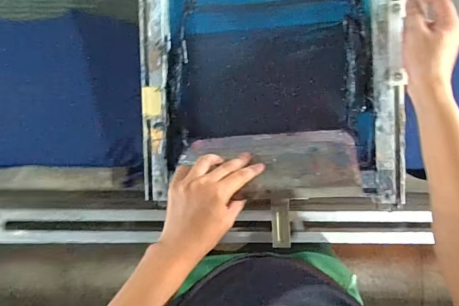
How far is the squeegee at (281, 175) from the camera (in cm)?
52.8
